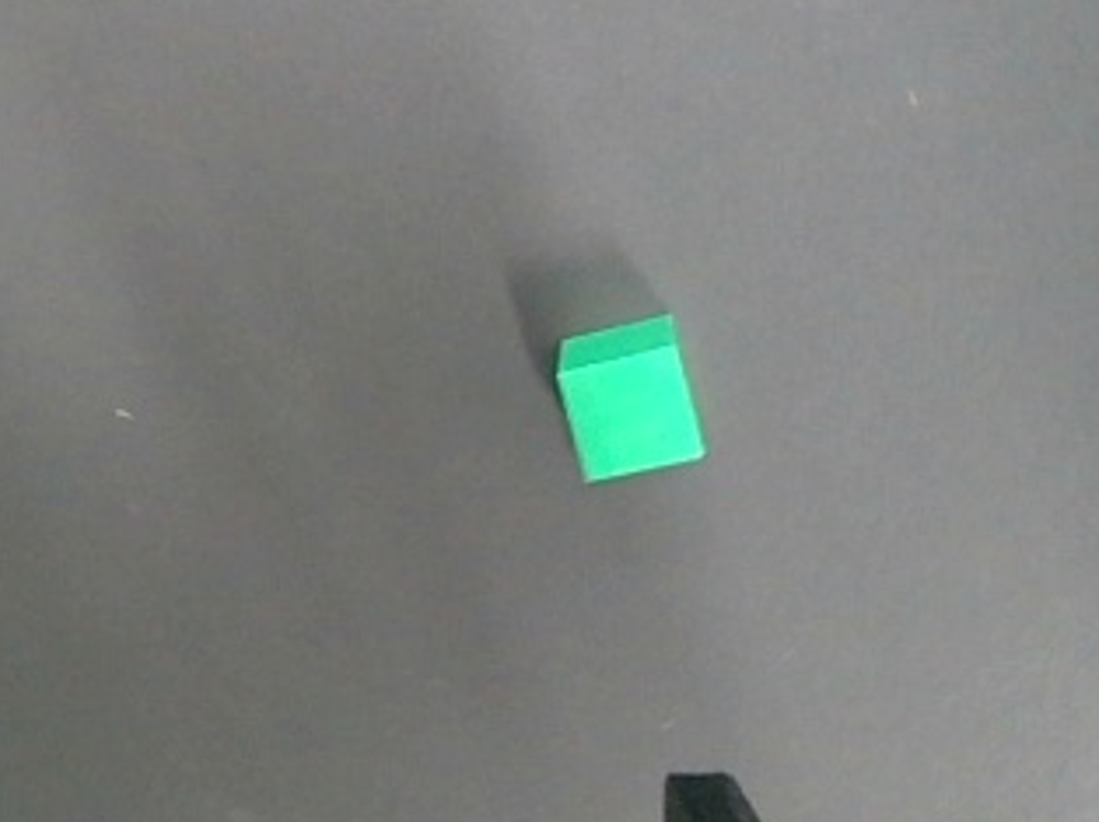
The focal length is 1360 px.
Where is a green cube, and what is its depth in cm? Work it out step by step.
Pixel: (621, 376)
Edge pixels: (610, 330), (645, 469)
Size in the image = √((645 - 610)² + (469 - 330)²) = 143 px
Physical size ≈ 4.2 cm
Distance = focal length × physical size / size in the image = 1360 × 4.2 / 143 = 39.9 cm
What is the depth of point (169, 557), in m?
0.473
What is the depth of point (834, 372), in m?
0.413
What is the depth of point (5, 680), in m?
0.502
